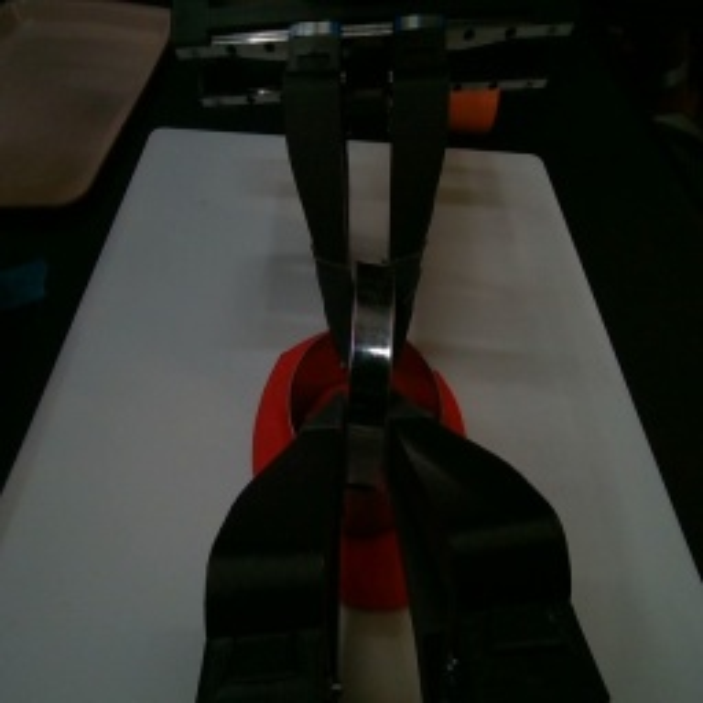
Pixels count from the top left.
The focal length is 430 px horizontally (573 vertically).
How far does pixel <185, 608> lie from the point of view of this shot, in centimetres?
It's 14.2 cm away.
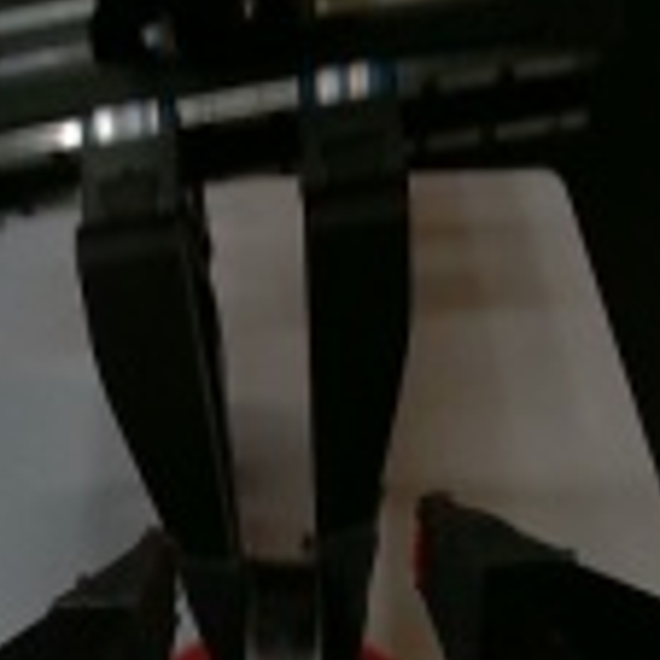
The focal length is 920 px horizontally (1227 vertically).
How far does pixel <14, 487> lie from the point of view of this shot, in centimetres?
It's 24.7 cm away.
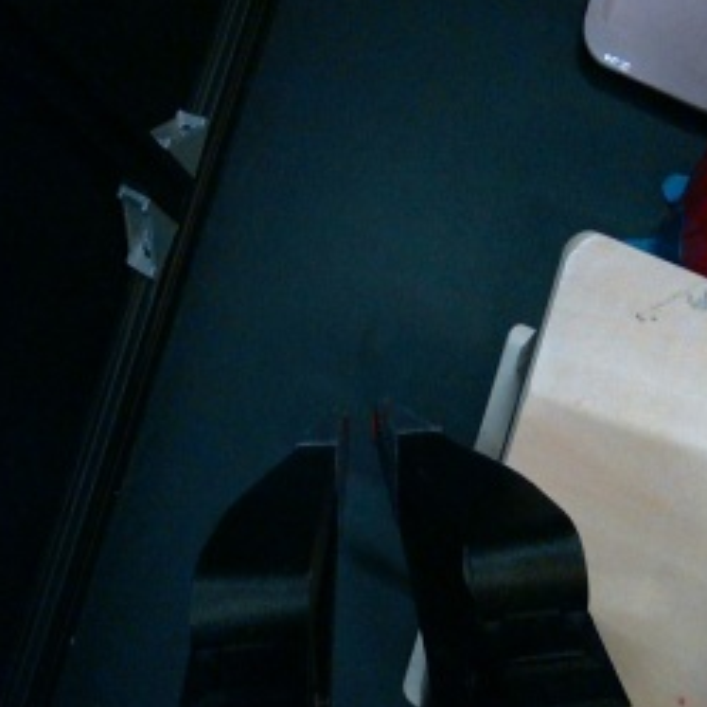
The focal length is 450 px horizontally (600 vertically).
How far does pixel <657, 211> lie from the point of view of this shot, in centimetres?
It's 24.4 cm away.
